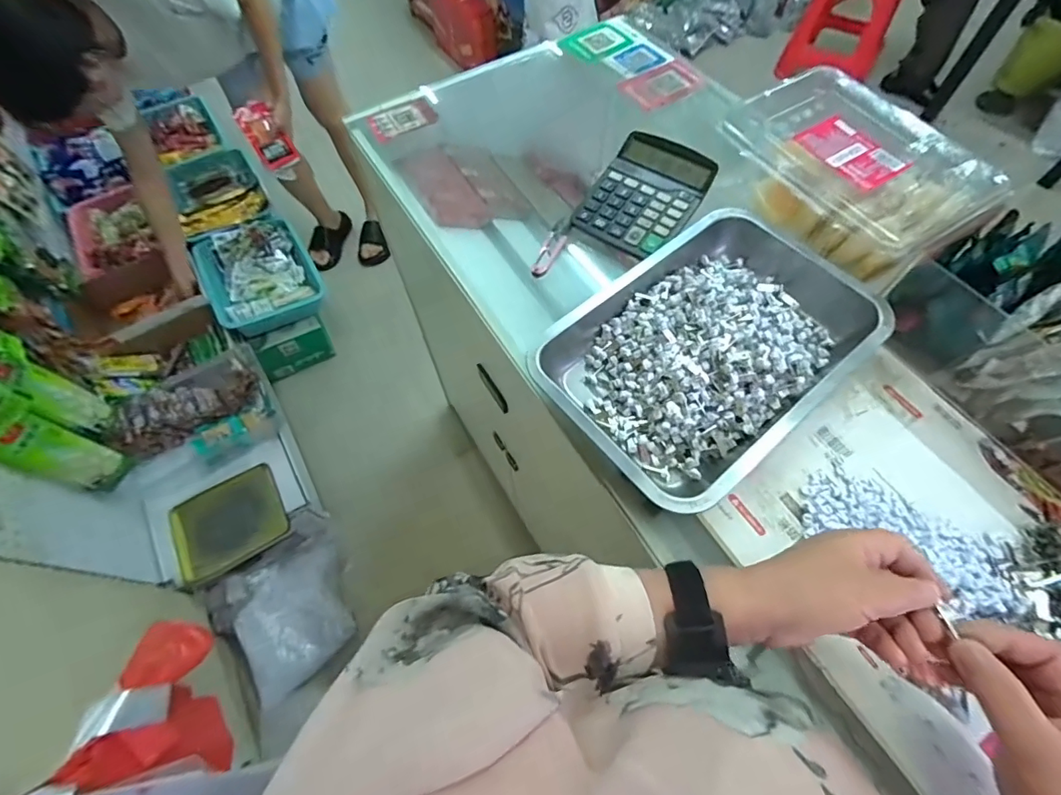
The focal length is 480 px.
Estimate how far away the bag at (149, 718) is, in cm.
79.3
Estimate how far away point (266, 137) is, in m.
1.186
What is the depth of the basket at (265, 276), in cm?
146.0
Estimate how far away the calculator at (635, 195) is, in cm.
56.4
